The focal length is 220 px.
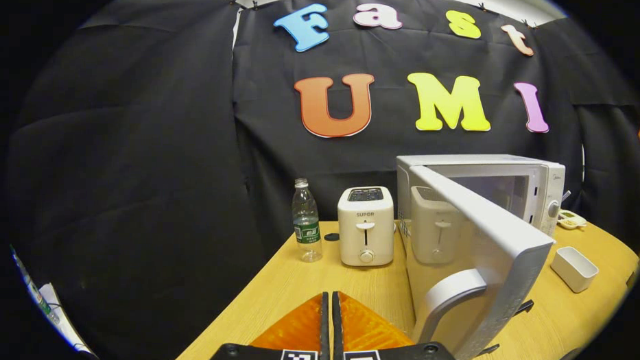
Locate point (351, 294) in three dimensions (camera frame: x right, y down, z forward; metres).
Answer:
(0.053, 0.227, 0.332)

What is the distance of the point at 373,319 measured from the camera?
0.090m

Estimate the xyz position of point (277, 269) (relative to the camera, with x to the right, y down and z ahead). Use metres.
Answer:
(-0.098, 0.221, 0.441)

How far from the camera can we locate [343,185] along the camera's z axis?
2.610 feet

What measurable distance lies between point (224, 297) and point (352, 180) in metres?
0.717

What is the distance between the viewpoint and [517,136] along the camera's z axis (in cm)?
64.7

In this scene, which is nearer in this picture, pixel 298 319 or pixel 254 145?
pixel 298 319

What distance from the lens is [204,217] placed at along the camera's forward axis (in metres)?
0.663

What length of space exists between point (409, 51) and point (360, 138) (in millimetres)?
500

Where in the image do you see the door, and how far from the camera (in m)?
(489, 256), 0.087 m

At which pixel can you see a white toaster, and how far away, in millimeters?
(365, 225), 406 millimeters

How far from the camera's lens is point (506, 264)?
68 mm

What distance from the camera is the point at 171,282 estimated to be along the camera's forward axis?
52.2cm

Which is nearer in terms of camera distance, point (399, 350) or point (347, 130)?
point (399, 350)

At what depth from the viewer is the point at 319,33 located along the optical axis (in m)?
0.757

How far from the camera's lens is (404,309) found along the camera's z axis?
26.8 cm

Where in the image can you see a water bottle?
(306, 220)

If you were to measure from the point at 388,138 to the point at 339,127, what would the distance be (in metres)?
0.185

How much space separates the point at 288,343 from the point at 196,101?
811mm
